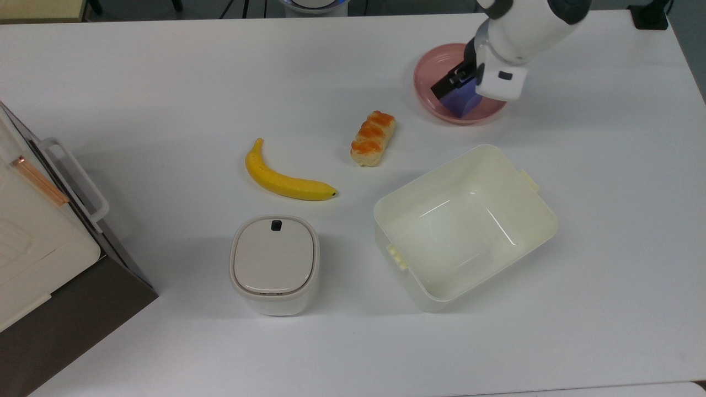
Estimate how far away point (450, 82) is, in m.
0.814
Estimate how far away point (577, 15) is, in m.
0.597
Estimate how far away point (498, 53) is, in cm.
70.6
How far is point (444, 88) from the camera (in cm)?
83.3
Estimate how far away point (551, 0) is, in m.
0.584
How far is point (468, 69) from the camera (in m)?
0.801
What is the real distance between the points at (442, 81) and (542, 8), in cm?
25.2
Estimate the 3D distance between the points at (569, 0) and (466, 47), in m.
0.220
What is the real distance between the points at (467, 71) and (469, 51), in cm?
3.8
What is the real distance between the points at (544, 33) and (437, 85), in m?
0.246
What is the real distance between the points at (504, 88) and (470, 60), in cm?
8.8
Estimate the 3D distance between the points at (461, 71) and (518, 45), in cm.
16.5
